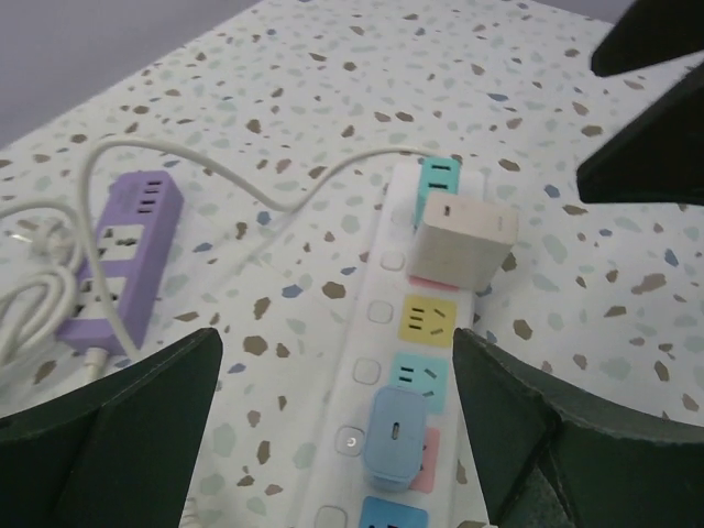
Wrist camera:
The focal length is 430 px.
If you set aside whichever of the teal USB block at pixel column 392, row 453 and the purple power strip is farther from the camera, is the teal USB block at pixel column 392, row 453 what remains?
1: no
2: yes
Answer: 2
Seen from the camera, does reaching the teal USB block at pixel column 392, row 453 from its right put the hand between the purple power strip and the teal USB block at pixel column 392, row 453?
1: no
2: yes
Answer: 1
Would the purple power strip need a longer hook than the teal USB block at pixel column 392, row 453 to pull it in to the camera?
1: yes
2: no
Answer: 1
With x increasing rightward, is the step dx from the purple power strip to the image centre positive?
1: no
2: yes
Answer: 2
